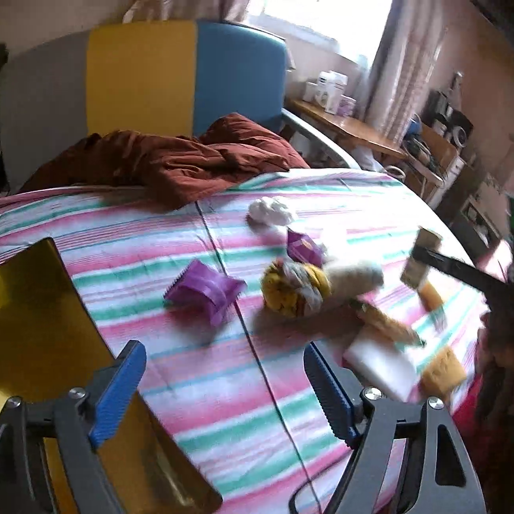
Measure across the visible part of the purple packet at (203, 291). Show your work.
Actual span ≈ 6.0 cm
Edges: (176, 278), (231, 306)
Span in pixels = √((231 − 176)² + (306 − 278)²) = 62 px
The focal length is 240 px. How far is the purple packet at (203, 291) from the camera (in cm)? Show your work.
Distance = focal length × actual span / span in pixels = 240 × 6.0 / 62 = 23.2 cm
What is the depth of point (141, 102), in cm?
63.2
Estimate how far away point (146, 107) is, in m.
0.650
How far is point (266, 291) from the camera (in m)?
0.230
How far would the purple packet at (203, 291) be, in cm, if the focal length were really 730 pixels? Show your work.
Distance = focal length × actual span / span in pixels = 730 × 6.0 / 62 = 70.6 cm
